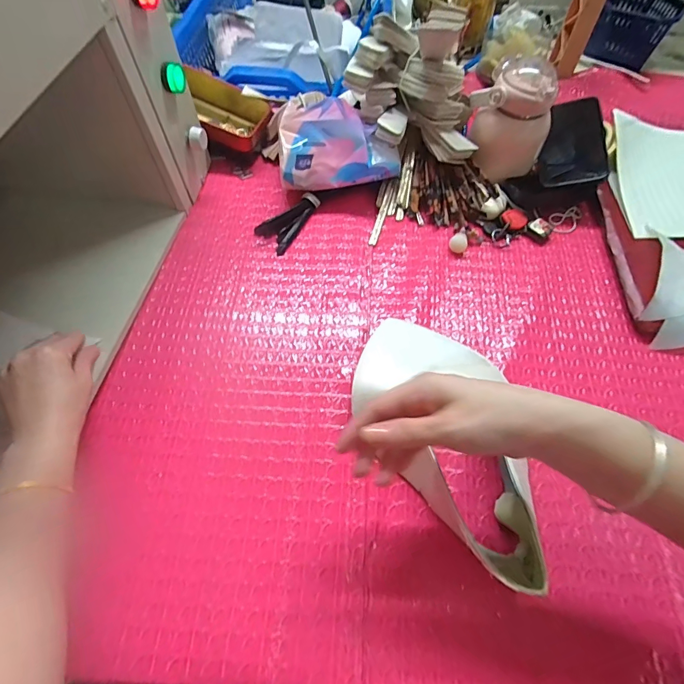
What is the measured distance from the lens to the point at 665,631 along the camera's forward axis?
1.000 feet

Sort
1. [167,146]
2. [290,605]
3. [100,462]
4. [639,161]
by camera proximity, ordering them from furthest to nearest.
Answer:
[639,161] → [167,146] → [100,462] → [290,605]

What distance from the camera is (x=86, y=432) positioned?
37.8 cm

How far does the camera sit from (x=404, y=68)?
493 millimetres

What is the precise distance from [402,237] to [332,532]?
1.153 ft

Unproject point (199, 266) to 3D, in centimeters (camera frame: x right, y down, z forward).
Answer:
(-17.4, -9.2, 48.3)

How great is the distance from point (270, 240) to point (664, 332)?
456 millimetres

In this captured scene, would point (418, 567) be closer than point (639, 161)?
Yes

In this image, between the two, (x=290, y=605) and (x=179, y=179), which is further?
(x=179, y=179)

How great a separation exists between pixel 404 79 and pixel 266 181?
0.715 feet

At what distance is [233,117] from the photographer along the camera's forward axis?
1.979 ft

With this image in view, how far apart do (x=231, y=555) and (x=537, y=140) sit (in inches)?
22.56

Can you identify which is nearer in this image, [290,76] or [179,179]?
[179,179]

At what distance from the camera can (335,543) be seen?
0.34m

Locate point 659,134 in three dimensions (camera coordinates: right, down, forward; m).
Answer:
(0.447, -0.292, 0.558)

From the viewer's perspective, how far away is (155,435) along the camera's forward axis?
0.38 meters

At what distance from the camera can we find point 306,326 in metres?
0.44

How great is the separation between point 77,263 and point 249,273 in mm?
212

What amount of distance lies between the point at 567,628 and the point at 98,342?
49.6cm

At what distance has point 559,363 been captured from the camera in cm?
41.8

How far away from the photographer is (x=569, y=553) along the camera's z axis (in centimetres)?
33.2

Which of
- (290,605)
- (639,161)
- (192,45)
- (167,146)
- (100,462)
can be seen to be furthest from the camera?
(192,45)

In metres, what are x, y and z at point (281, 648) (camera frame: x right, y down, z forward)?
(-0.046, 0.232, 0.300)
